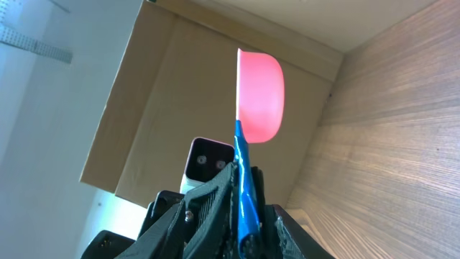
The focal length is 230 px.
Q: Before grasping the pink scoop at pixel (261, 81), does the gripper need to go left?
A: No.
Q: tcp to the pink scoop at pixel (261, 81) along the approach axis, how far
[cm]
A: About 7.3 cm.
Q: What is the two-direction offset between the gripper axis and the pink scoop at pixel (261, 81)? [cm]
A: Right: 2.1 cm / up: 3.7 cm.
